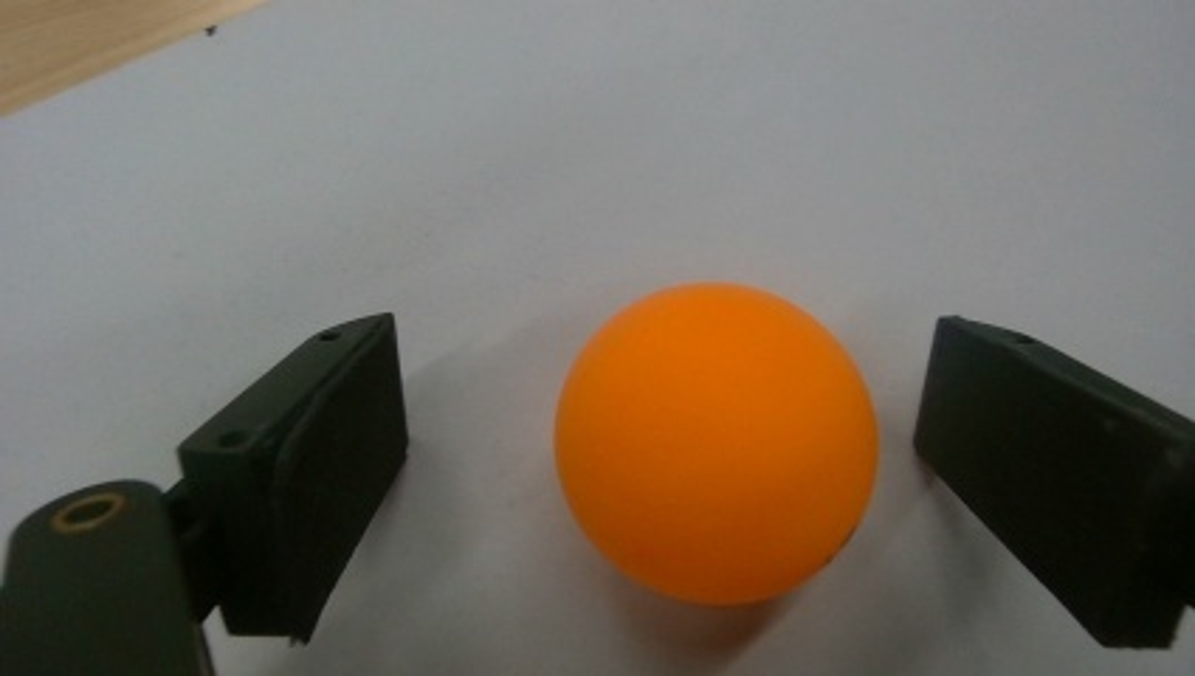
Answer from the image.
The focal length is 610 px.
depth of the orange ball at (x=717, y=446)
6.7 centimeters
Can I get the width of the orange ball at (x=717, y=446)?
3.8 centimeters
